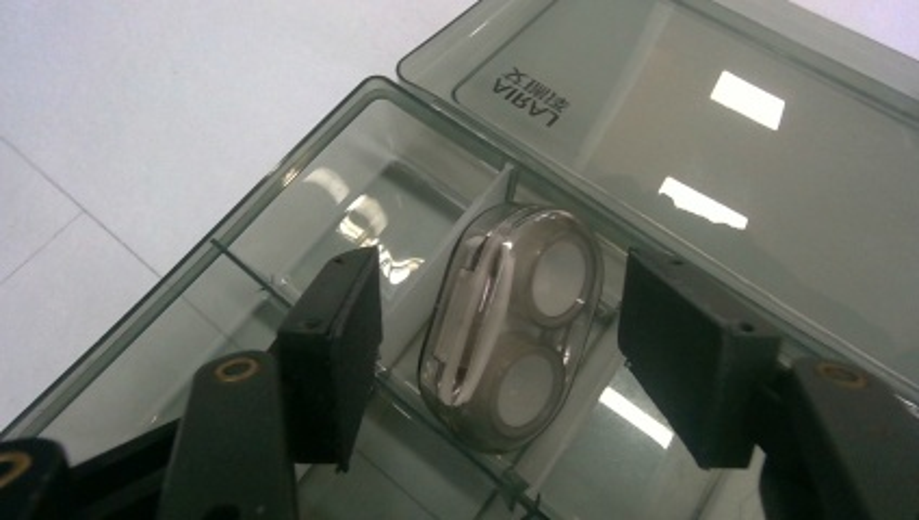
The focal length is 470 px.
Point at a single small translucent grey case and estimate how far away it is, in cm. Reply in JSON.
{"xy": [514, 326], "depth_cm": 11.7}
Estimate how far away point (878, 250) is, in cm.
16.1
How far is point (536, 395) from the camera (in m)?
0.121
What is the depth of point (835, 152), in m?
0.174
